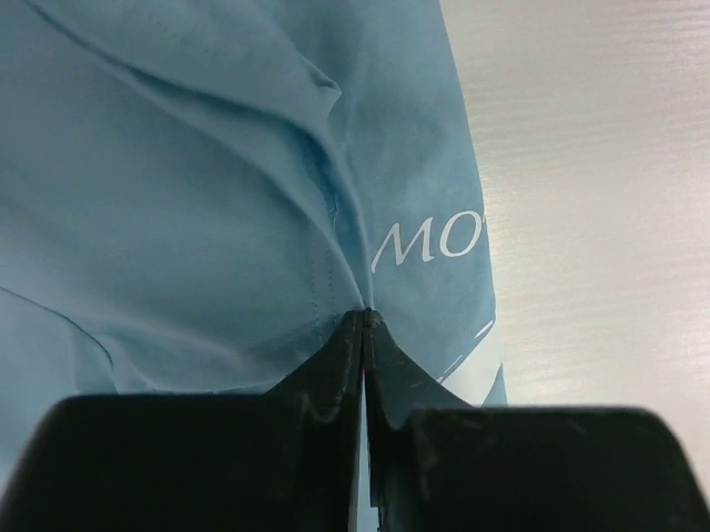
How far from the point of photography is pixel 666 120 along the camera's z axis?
0.497ft

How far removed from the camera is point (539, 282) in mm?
160

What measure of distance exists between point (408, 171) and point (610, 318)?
0.097 m

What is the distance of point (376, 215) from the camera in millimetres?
145

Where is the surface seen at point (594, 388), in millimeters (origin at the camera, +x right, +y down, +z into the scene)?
(92, 48, 169)

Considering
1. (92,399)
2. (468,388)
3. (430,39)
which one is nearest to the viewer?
(92,399)

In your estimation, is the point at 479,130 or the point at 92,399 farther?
the point at 479,130

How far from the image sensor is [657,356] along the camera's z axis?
0.169 metres

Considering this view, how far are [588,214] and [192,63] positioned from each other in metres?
0.144

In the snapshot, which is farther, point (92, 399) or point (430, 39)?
point (430, 39)

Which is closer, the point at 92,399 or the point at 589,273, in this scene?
the point at 92,399

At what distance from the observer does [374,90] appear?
0.137 m

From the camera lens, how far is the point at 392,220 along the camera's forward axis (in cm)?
14.5

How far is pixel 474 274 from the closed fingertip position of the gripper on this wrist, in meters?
0.042

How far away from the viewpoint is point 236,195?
0.464ft

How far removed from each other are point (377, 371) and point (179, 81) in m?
0.108

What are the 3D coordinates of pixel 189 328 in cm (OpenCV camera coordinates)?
(-5.9, 2.1, 14.8)

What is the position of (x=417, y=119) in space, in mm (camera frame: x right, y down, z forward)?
(18, -48, 139)

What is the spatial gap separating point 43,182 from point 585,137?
0.182 metres

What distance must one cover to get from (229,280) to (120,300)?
0.037 metres

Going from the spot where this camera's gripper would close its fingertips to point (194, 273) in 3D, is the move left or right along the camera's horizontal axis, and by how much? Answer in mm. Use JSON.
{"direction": "left", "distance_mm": 57}

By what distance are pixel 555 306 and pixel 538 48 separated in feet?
0.300

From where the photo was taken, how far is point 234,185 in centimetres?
14.1

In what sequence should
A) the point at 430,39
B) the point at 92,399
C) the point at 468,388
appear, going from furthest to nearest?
the point at 468,388
the point at 430,39
the point at 92,399

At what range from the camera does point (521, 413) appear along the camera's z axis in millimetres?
33

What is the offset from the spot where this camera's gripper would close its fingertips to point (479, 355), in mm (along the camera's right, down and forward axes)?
(42, 13, 7)

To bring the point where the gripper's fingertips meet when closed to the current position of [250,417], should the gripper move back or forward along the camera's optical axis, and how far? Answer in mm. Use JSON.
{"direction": "back", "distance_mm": 116}
